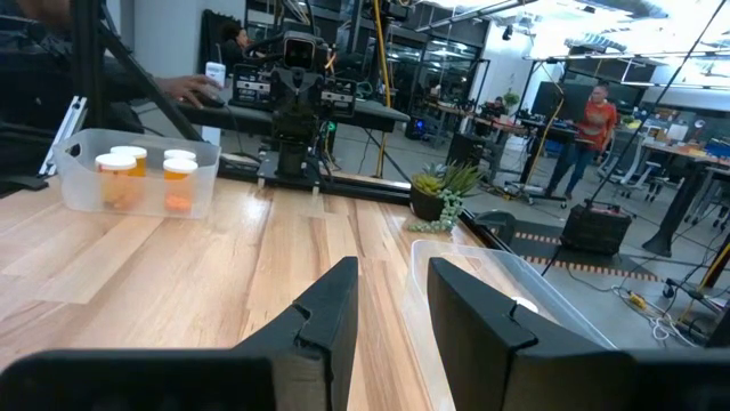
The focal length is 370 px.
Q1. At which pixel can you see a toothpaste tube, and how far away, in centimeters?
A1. I can't answer that: there isn't a toothpaste tube in the photo.

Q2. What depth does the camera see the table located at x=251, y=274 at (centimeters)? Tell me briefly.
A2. The distance between the lens and the table located at x=251, y=274 is 41 cm.

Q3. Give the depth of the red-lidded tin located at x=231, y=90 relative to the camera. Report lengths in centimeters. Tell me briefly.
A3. No red-lidded tin in view, so I can't say.

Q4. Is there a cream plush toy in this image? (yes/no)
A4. No

